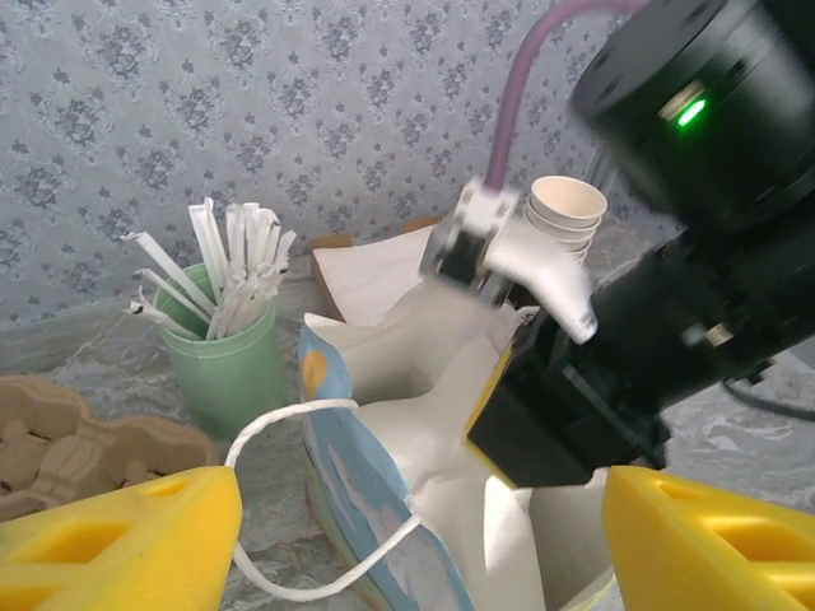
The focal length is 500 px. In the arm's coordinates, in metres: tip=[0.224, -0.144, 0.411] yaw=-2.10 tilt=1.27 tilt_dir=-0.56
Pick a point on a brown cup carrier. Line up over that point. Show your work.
Brown cup carrier: at (64, 457)
Spot straight below the gripper: below the image
Offset right in the image ≈ -0.247 m
Offset up in the image ≈ 0.153 m
Image right, in the arm's axes = (cos(yaw), sin(yaw)) = (cos(-2.10), sin(-2.10)) = (-0.505, -0.863)
Image up, in the arm's axes = (-sin(yaw), cos(yaw)) = (0.863, -0.505)
Move = offset right * image right + offset up * image up = -0.247 * (-0.505, -0.863) + 0.153 * (0.863, -0.505) = (0.257, 0.136) m
Target = tip + move = (0.224, -0.144) + (0.257, 0.136) = (0.481, -0.008) m
Distance to move = sqrt(0.257^2 + 0.136^2) = 0.291 m
Already lined up (within 0.02 m)? 0.291 >= 0.02, so no
